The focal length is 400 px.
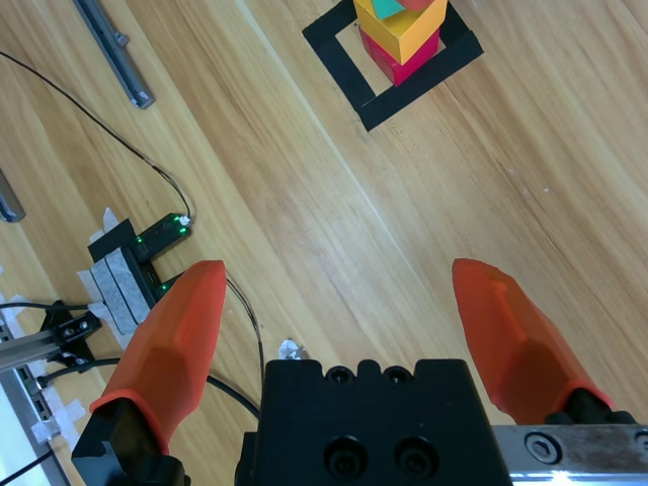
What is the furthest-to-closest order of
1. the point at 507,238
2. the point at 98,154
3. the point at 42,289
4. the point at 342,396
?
the point at 42,289, the point at 98,154, the point at 507,238, the point at 342,396

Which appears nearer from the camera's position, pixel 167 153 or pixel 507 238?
pixel 507 238

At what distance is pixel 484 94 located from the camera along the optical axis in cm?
29.4

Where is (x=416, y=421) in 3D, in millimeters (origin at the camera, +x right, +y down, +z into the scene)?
(17, 31, 71)

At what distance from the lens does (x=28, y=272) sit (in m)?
0.407

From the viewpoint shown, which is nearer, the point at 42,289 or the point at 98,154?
the point at 98,154

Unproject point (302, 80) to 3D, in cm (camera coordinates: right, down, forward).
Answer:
(-1.8, -14.1, 32.7)

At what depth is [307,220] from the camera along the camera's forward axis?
1.092 ft

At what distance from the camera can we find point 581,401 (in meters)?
0.089

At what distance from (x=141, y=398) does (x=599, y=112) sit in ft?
1.080

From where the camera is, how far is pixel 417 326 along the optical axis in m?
0.316

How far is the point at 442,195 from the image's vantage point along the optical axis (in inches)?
12.03

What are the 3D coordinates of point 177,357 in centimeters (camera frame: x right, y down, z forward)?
(-3.6, 2.6, 9.8)

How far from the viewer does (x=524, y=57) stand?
0.286 meters

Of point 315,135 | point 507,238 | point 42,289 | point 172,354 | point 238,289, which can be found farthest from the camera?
point 42,289

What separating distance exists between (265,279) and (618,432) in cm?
28.9

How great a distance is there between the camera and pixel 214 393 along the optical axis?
363mm

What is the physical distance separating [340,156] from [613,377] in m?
0.261

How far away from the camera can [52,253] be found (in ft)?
1.308

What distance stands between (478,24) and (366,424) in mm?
317

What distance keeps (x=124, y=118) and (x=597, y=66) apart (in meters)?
0.392

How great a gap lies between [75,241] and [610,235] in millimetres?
464

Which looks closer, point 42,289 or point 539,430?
point 539,430
